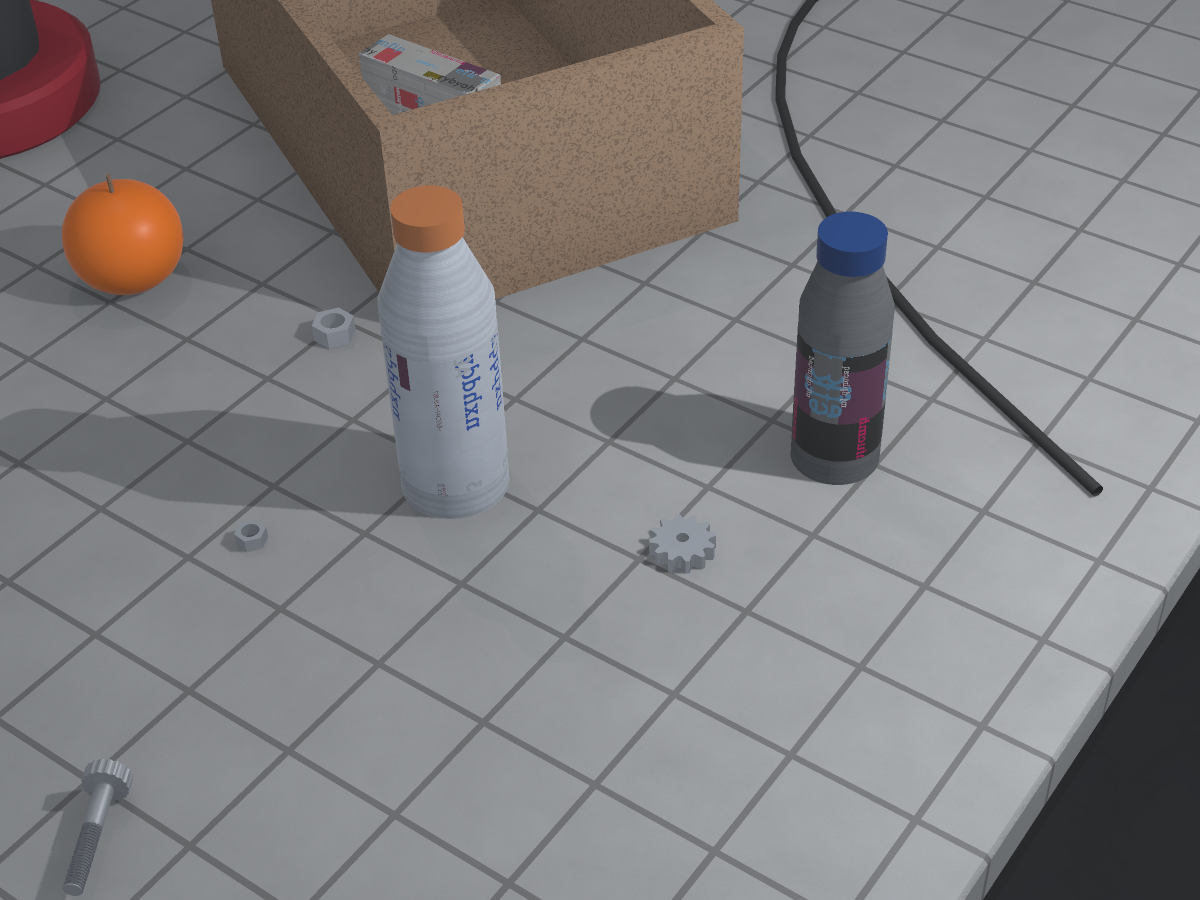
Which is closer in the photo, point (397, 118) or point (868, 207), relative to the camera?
point (397, 118)

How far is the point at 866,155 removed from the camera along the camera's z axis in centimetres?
107.9

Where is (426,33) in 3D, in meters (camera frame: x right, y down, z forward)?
(-0.111, -0.266, 1.190)

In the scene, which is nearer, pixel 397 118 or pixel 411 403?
pixel 411 403

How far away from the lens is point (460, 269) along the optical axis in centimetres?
78.7

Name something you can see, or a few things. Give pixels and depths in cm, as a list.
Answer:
- nut (250, 530): 85.9 cm

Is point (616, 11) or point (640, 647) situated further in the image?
point (616, 11)

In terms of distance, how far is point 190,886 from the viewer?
0.718 meters

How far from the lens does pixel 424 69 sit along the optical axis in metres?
1.024

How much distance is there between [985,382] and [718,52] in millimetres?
217

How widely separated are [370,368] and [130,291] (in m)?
0.141

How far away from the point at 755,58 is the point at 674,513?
0.410 m

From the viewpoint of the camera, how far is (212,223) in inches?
41.16

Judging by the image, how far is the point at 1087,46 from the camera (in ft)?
3.816

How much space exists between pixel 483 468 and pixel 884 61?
456 mm

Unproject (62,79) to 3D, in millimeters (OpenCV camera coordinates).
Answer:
(-317, -219, 1101)

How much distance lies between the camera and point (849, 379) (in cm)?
83.1

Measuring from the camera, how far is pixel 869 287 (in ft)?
2.648
